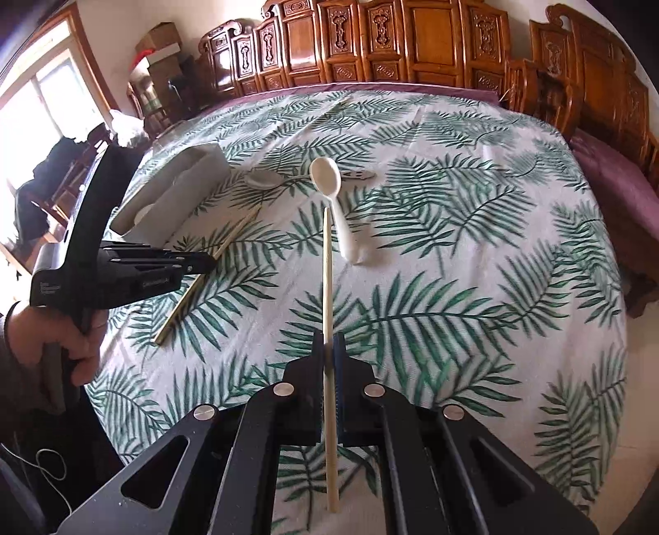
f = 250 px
- How far away does the spot at pixel (160, 384) sit from the point where this was shot?
- Roughly 18.0 centimetres
- Answer this for the image: the spot at pixel (168, 237) closer to the camera than the spot at pixel (495, 219)? Yes or no?
- No
- Estimate the camera's range to the spot at pixel (183, 398).
- Roughly 16.9 centimetres
- Report the depth value at the spot at pixel (146, 217).
- Roughly 25.7 centimetres
- Distance of the spot at pixel (216, 348) from the lens?
- Roughly 19.2 centimetres
- Tell me the distance from the viewpoint to the spot at pixel (468, 128).
- Roughly 32.0 centimetres
